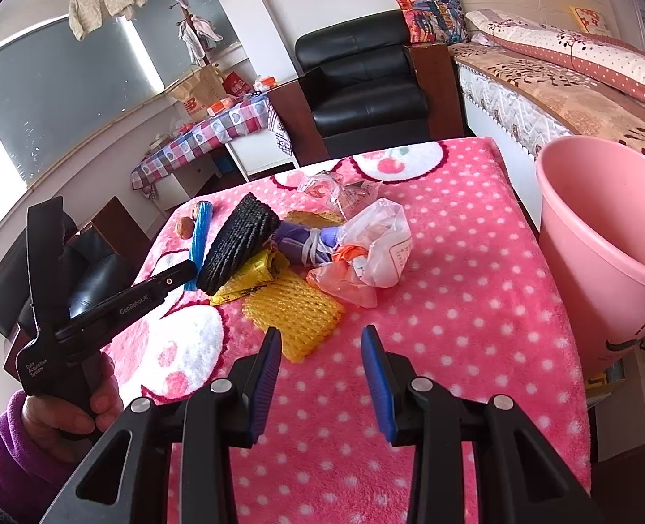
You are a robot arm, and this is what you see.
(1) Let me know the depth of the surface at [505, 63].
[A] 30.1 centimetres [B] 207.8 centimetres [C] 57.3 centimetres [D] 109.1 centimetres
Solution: [C]
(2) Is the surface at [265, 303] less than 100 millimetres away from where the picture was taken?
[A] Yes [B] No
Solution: [B]
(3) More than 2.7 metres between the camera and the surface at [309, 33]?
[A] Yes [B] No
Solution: [B]
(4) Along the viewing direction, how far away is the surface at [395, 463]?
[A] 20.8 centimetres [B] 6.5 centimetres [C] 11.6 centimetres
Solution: [C]
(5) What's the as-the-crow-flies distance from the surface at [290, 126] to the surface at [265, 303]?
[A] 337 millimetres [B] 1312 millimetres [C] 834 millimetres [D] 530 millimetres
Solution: [B]
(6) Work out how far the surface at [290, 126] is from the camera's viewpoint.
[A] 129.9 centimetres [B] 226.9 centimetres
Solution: [A]
